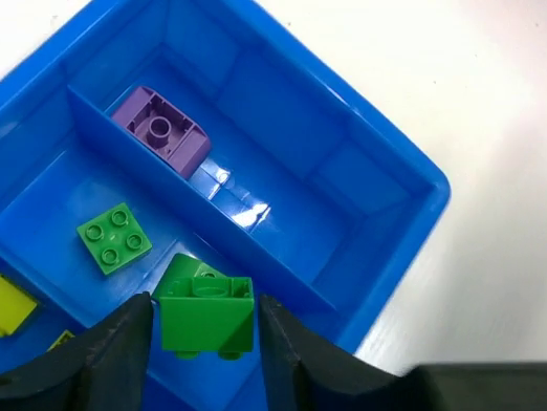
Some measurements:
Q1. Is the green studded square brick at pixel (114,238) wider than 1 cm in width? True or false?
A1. true

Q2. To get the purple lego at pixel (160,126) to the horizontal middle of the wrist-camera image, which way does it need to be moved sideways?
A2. right

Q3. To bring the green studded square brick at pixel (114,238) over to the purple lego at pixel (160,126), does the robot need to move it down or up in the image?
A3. up

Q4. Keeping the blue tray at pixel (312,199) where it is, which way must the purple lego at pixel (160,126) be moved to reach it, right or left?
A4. right

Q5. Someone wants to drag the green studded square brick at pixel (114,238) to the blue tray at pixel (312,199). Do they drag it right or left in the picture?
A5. right

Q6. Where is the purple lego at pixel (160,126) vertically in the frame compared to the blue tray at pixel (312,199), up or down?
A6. up

